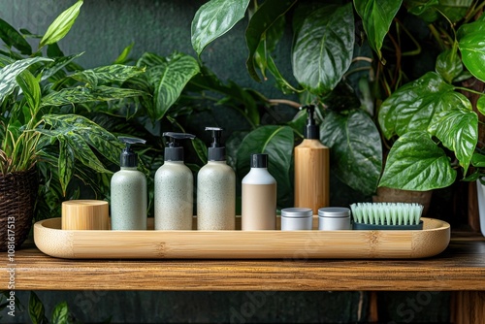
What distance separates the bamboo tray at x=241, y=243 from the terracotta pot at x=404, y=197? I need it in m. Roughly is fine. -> 0.4 meters
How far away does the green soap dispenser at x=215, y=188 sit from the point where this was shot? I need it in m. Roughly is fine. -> 1.4 meters
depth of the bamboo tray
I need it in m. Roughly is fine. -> 1.4 meters
